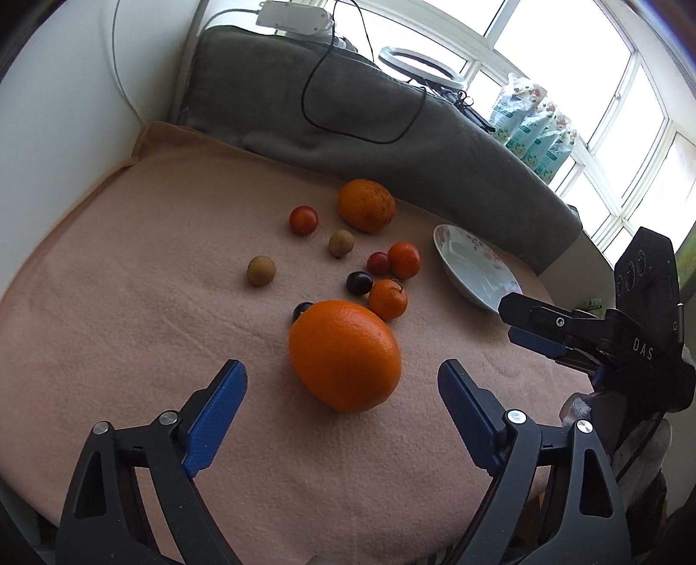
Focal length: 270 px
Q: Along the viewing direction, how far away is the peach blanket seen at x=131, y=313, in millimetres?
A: 145
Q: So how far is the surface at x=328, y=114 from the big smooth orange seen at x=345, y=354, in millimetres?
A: 316
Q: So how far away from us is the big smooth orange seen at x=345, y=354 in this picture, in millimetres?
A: 141
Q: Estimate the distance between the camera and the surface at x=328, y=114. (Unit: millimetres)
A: 303
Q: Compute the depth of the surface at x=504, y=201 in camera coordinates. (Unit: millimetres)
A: 405
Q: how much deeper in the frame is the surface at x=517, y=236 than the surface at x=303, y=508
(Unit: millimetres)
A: 352
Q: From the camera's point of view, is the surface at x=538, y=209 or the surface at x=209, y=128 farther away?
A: surface at x=538, y=209
